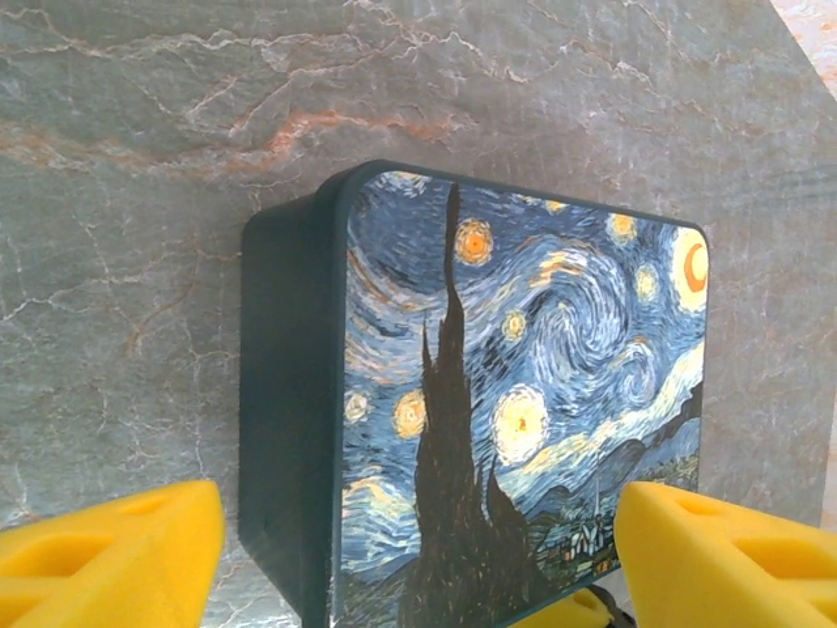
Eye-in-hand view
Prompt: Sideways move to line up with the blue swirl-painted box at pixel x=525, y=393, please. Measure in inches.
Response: right: 1.2

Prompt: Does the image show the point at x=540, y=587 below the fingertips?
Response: yes

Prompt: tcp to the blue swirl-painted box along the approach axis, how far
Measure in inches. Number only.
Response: 2.2

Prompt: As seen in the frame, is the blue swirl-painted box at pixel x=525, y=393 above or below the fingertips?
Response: above

